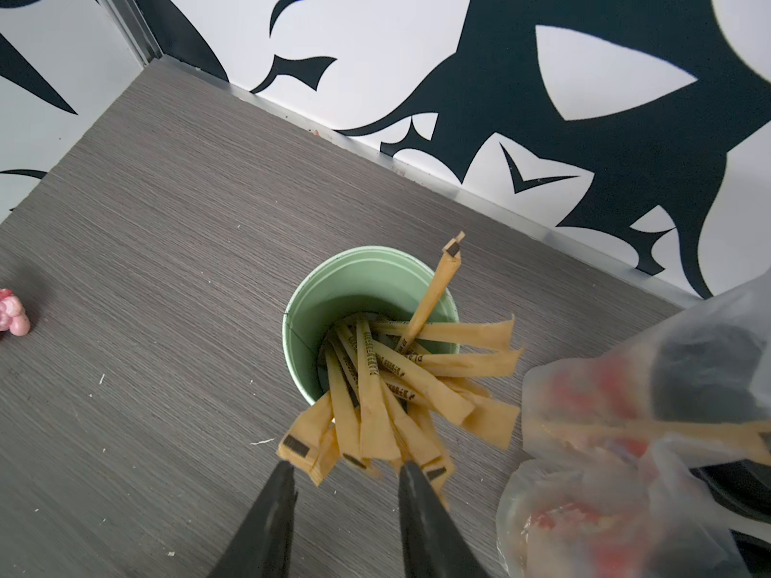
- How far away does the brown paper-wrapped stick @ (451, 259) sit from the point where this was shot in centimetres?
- The brown paper-wrapped stick @ (451, 259) sits about 17.1 cm away.
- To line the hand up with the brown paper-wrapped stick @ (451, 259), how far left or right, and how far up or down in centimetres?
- Move 5.1 cm right and 2.6 cm up.
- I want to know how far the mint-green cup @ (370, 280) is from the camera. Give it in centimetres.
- Roughly 24.0 cm from the viewpoint.
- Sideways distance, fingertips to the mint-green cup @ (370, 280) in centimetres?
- 1.2 cm right, more or less.
